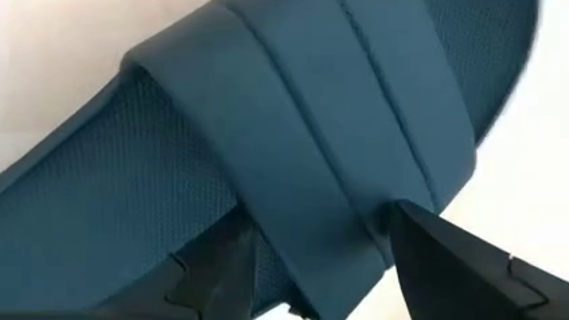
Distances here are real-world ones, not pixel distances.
(1) I'd like to know the distance between pixel column 249, row 190 and pixel column 115, row 222. Roughly is fine.
Solution: They're about 4 centimetres apart.
(2) What depth does the camera see pixel column 116, row 42 at? Roughly is fine.
Solution: Roughly 14 centimetres.
(3) How far apart, point to point, are pixel column 116, row 42 and pixel column 156, row 249? Roughly is fine.
Solution: Around 7 centimetres.
(4) please estimate depth for pixel column 249, row 190
Roughly is fine.
Solution: The depth is 10 centimetres.
(5) How far is pixel column 229, row 252 from where the picture was taken? Roughly is fine.
Solution: It's 8 centimetres away.
(6) What distance separates pixel column 156, row 249 from the camera? Roughly is fine.
Solution: 12 centimetres or so.
(7) What's the distance to pixel column 319, row 196 from the camera position? Roughly is fine.
Solution: It's about 10 centimetres away.
(8) Check: pixel column 115, row 222 nearer than 30 centimetres to camera? Write 1 for yes and 0 for no.
Solution: 1
